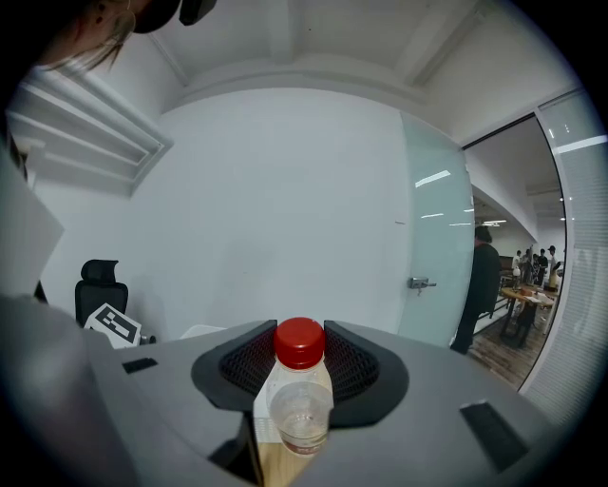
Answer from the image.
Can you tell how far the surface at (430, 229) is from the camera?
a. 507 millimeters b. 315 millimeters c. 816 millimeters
c
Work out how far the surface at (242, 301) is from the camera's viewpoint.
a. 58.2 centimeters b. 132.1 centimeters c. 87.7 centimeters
c
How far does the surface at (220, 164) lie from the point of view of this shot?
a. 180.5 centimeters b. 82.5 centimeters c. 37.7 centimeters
b
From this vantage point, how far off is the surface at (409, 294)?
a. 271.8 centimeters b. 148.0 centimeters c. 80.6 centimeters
c
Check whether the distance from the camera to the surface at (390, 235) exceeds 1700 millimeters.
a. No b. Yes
a
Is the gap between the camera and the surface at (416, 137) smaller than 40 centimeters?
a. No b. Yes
a
